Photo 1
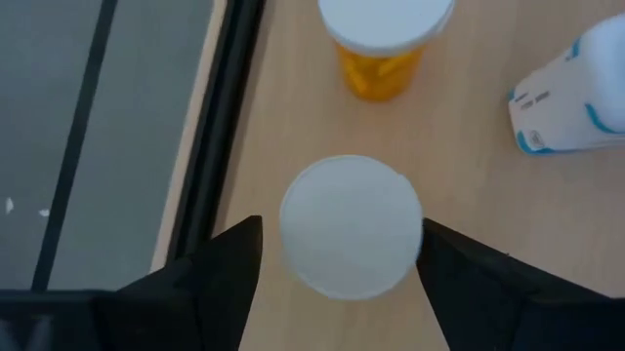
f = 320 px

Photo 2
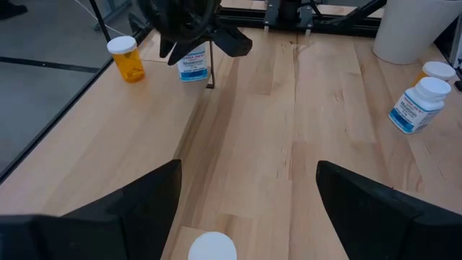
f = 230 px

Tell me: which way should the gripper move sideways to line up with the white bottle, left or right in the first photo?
right

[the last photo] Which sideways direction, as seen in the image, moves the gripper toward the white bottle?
right

